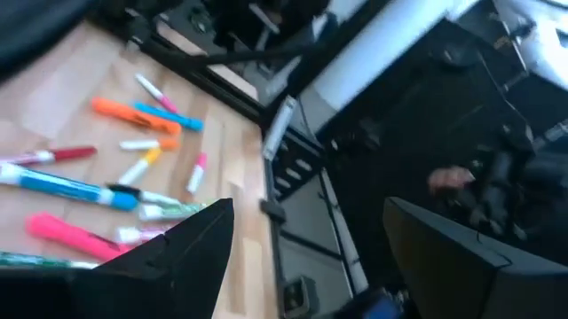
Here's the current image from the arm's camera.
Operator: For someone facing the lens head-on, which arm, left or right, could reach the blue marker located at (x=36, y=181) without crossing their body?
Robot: Right
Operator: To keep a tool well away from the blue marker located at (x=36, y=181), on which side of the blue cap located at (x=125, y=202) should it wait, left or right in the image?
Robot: Right
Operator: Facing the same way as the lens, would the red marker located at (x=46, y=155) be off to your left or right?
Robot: Left
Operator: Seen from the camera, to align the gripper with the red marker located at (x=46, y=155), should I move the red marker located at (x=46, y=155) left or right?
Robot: Right
